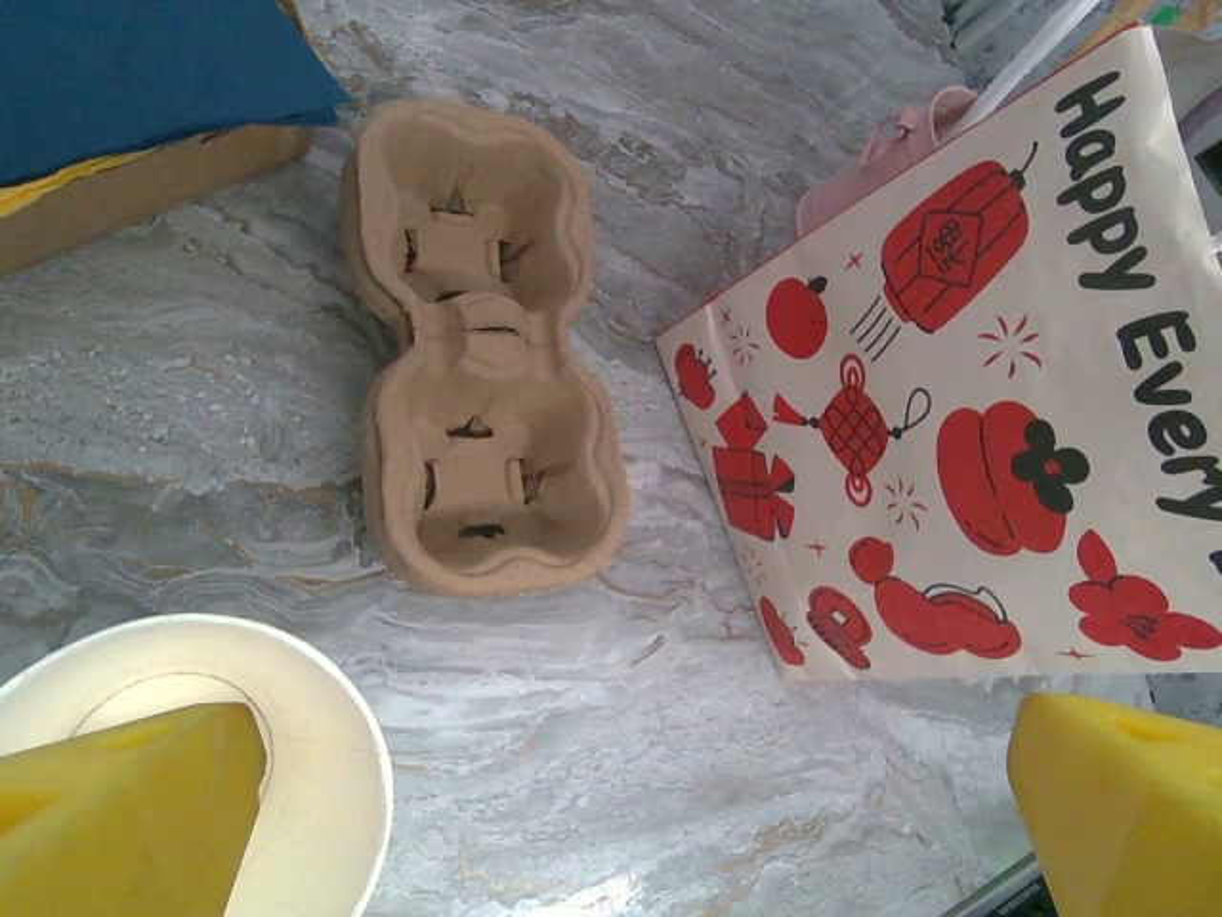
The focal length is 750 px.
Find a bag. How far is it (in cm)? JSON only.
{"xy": [951, 405], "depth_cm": 27.9}
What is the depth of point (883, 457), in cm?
31.5
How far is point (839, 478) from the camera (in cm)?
34.0
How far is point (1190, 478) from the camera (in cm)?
21.3
